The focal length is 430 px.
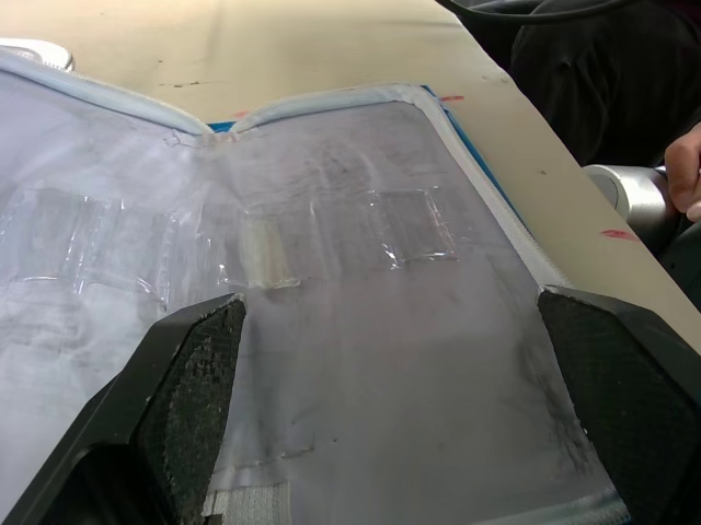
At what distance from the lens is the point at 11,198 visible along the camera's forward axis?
108 millimetres

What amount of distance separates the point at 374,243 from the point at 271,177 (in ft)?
0.146

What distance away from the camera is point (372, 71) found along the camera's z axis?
217 millimetres

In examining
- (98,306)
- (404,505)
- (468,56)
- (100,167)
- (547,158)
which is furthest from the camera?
(468,56)

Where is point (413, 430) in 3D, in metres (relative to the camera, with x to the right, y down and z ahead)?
(0.012, 0.033, 0.085)

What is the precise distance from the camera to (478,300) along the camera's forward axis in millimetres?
104

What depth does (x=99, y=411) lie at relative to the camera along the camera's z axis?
0.188 feet

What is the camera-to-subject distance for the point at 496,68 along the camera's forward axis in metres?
0.216

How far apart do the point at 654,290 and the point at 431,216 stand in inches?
2.47

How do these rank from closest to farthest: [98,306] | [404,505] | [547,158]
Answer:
1. [404,505]
2. [98,306]
3. [547,158]

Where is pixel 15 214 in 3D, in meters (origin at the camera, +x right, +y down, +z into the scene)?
(-0.083, -0.012, 0.105)

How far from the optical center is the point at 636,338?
0.220 ft

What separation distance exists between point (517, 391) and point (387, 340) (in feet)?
0.097

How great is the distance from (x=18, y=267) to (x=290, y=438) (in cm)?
7.4

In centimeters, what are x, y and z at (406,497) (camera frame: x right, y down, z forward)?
(1.0, 4.2, 7.6)

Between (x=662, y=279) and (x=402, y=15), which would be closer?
(x=662, y=279)

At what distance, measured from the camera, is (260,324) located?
0.335 ft

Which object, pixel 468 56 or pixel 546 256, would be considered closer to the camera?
pixel 546 256

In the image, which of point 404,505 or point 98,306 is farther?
point 98,306

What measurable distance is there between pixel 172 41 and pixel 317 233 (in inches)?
8.39

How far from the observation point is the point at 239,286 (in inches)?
4.16

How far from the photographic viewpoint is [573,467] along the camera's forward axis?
0.262 ft

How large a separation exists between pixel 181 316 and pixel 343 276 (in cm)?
4.5
